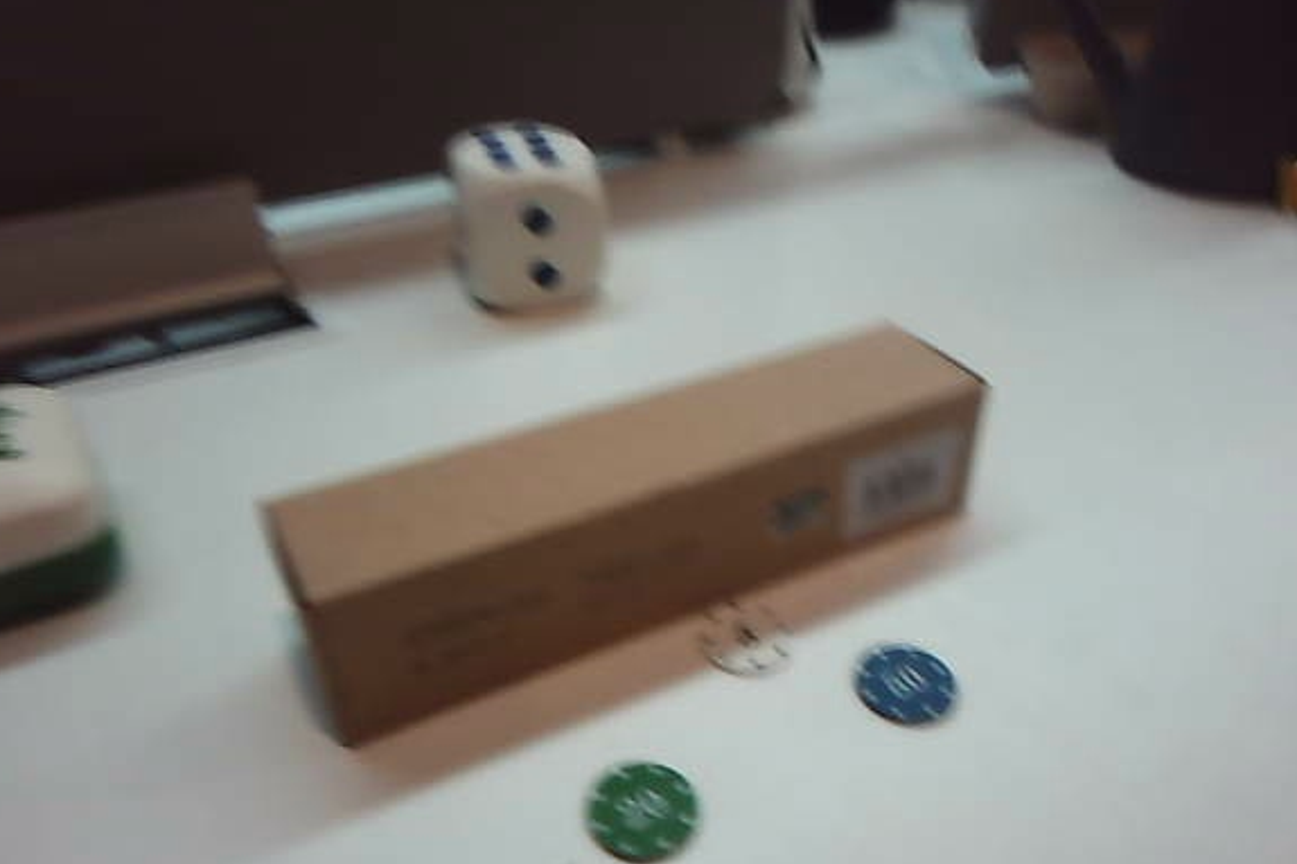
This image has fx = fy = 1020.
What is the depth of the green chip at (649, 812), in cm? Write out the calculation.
Real span: about 3.7 cm
Edges: (587, 812), (698, 812)
Span in pixels = 698 - 587 = 111 px
Distance from the camera = focal length * real span / span in pixels = 1020 * 3.7 / 111 = 34.0 cm
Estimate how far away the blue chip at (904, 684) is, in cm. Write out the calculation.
Real span: about 3.7 cm
Edges: (860, 662), (951, 707)
Span in pixels = sqrt((951 - 860)^2 + (707 - 662)^2) = 102 px
Distance from the camera = focal length * real span / span in pixels = 1020 * 3.7 / 102 = 37.0 cm
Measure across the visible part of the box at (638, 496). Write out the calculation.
Real span: about 8.5 cm
Edges: (608, 410), (680, 611)
Span in pixels = sqrt((680 - 608)^2 + (611 - 410)^2) = 214 px
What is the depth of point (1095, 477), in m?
0.492
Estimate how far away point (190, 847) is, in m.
0.334
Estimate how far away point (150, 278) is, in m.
0.619
